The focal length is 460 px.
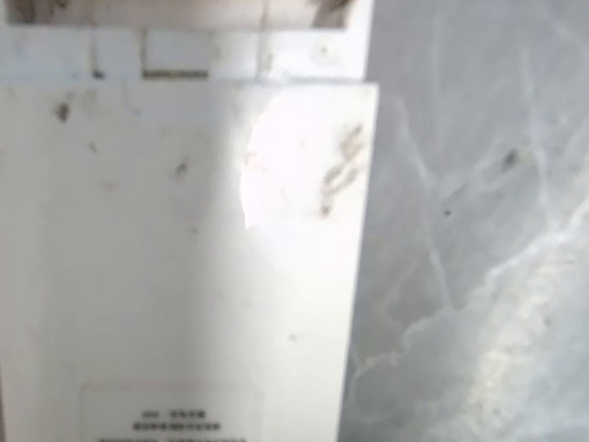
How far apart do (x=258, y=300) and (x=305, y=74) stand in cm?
3.1

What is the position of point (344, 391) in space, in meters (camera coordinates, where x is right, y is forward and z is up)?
(0.009, 0.092, -0.030)

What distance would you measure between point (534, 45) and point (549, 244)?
2.8 cm

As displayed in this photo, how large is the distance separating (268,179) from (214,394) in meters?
0.03

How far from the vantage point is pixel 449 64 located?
0.08 meters

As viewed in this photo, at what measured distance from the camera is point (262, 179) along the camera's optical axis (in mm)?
67

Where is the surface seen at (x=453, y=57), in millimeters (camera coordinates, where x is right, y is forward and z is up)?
(22, 80, 22)

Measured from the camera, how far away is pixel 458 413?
0.09m

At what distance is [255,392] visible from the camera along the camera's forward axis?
2.88 inches

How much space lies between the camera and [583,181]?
8.2 cm

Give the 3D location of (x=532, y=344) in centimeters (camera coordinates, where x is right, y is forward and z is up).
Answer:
(3.7, 8.7, -1.9)

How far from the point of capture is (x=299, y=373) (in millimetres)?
75

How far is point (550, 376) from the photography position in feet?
0.29

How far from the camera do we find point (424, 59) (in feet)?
0.26

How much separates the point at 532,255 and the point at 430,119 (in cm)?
2.5

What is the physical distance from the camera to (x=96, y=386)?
67 millimetres

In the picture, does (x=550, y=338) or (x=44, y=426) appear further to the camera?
(x=550, y=338)

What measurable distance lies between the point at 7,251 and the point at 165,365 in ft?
0.10

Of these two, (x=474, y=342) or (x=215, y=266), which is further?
(x=474, y=342)
